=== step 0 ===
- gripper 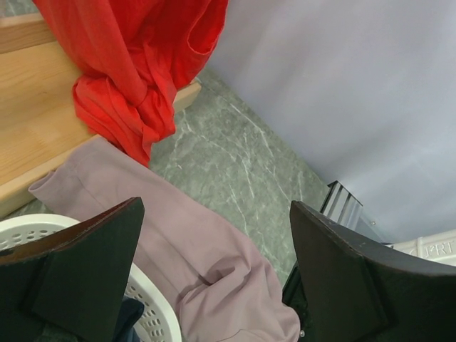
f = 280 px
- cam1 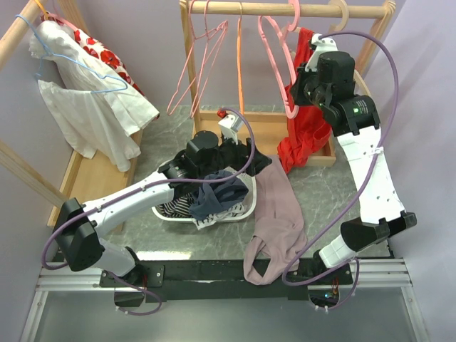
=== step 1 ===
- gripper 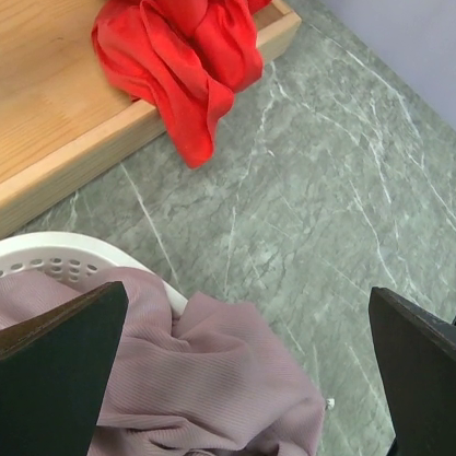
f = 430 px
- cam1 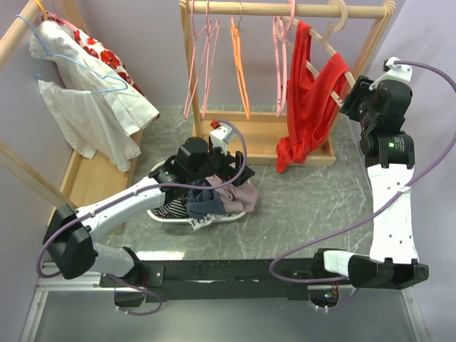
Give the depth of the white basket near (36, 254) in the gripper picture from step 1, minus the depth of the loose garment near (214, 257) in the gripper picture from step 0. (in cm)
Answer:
-16 cm
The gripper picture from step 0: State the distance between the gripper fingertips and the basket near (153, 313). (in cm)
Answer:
22 cm
